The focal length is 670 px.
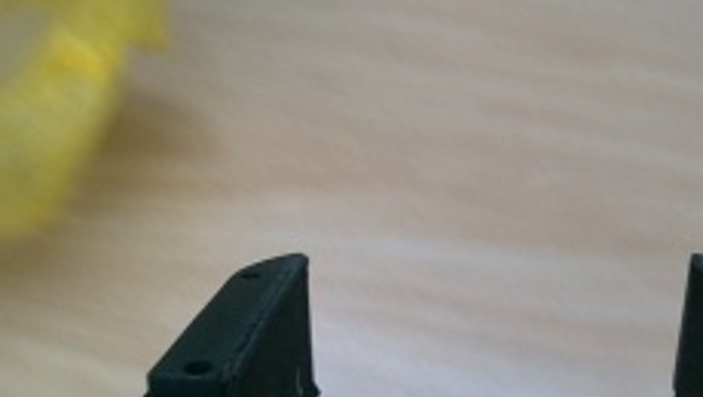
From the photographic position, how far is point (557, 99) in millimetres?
231

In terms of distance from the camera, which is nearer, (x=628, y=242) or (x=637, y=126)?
(x=628, y=242)

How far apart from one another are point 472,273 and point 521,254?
0.052ft

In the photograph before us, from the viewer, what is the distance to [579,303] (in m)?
0.17

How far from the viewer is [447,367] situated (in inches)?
6.24

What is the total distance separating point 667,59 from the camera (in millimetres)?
246

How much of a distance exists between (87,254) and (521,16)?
184mm

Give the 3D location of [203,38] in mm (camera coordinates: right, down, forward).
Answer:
(-54, -59, 262)

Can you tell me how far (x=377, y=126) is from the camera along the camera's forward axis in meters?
0.22

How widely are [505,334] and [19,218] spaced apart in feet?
0.42

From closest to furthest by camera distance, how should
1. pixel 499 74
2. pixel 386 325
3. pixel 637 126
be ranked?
pixel 386 325
pixel 637 126
pixel 499 74

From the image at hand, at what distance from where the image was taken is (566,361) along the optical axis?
0.517ft

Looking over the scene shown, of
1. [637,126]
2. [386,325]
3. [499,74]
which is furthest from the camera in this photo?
[499,74]

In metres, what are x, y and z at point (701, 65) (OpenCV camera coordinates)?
(0.134, -0.051, 0.244)

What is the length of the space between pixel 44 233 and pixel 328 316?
0.277 feet

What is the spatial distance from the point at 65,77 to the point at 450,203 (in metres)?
0.11

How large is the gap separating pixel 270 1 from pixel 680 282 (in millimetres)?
191

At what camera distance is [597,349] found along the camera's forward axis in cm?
16.0

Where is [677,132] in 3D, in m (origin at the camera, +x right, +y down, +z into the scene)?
(0.111, -0.023, 0.217)

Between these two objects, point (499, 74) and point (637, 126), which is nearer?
point (637, 126)

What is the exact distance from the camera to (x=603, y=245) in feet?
0.60

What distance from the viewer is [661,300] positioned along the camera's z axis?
0.17m

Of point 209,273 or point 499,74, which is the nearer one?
point 209,273
